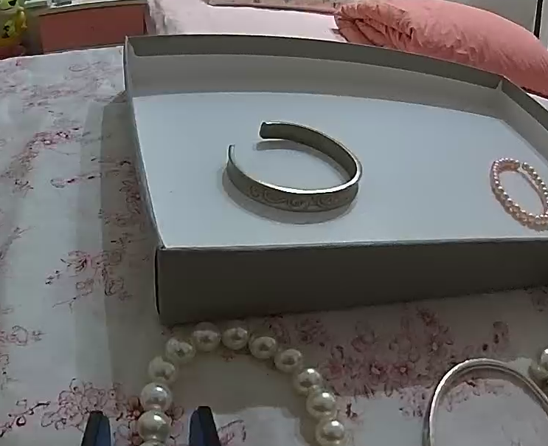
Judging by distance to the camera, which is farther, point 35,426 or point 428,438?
point 428,438

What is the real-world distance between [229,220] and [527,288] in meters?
0.148

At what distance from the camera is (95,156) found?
218 mm

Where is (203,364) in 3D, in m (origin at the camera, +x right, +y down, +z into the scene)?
(-0.022, 0.044, 0.137)

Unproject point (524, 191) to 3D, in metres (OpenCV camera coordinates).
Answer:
(0.169, -0.028, 0.271)

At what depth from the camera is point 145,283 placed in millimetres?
158

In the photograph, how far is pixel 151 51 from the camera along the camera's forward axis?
11.02 inches

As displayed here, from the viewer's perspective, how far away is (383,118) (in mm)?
303

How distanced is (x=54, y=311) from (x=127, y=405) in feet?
0.151

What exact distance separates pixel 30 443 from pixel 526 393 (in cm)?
17.9

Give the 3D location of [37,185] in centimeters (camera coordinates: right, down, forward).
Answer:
(-10.9, -2.1, 19.5)

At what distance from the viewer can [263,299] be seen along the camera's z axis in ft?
0.485

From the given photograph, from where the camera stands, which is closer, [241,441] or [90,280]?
[241,441]

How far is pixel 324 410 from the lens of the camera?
13.1cm

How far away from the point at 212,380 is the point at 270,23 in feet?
5.164

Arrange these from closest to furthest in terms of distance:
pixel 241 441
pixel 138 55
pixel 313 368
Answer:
pixel 241 441
pixel 313 368
pixel 138 55

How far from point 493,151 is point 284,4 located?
162.8cm

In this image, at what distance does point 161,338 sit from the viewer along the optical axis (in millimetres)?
142

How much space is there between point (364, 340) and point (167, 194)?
4.11 inches

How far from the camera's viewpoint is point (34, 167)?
0.205 metres

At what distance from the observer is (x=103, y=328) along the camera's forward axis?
14.0 cm

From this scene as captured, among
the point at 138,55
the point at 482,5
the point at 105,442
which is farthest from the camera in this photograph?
the point at 482,5

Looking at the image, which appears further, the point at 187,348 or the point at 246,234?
the point at 246,234
